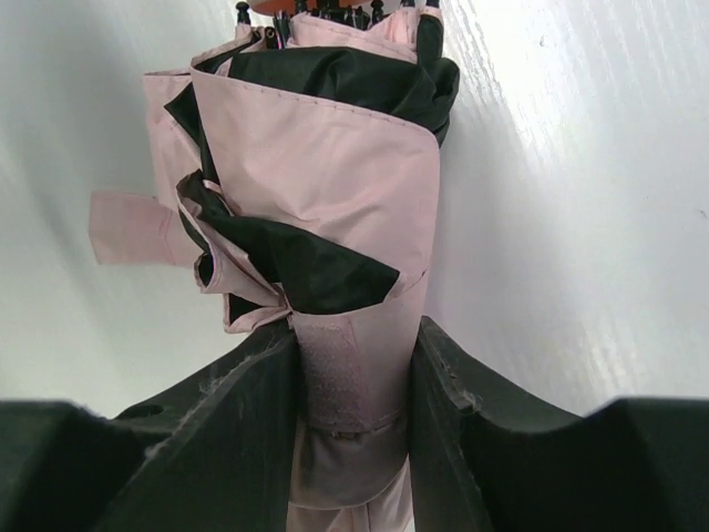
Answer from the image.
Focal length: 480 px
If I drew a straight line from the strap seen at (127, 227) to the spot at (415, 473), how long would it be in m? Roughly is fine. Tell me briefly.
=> Estimated: 0.15 m.
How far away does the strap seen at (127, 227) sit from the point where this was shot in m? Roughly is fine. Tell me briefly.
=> It's 0.19 m away.
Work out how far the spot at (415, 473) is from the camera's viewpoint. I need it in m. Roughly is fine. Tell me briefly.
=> Depth: 0.12 m.
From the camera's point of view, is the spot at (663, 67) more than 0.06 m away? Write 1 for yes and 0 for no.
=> 1
